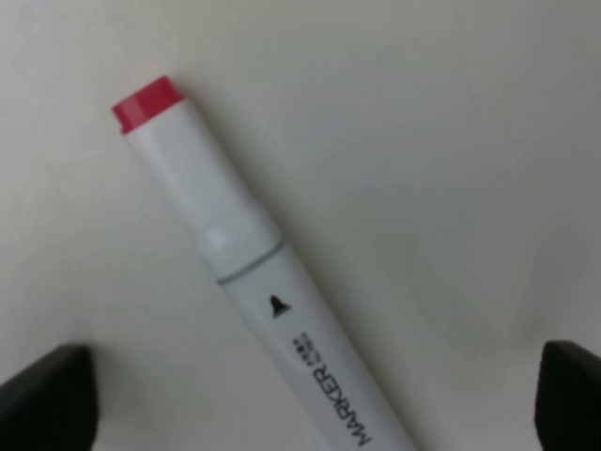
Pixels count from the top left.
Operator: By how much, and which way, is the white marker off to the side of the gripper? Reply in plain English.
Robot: From here, 13 mm left.
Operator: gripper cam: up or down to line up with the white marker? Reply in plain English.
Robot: Up from the camera's view.
